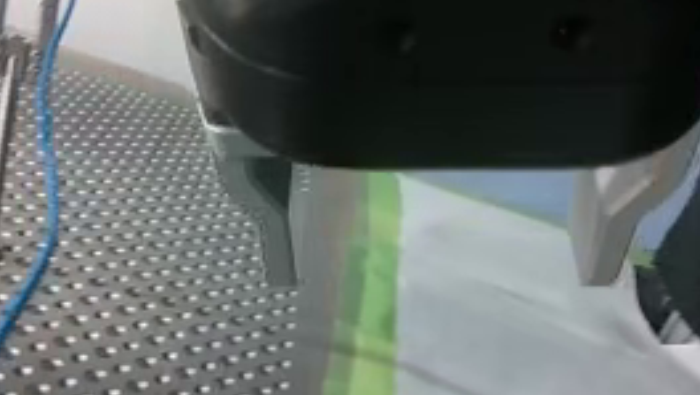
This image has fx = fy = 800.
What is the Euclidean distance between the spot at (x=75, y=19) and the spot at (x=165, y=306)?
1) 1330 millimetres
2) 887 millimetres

2

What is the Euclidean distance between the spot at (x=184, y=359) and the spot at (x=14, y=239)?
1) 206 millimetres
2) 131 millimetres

2

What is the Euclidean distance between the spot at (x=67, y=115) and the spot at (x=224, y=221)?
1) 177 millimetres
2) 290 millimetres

1

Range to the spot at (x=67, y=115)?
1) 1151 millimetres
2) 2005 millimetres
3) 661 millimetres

3

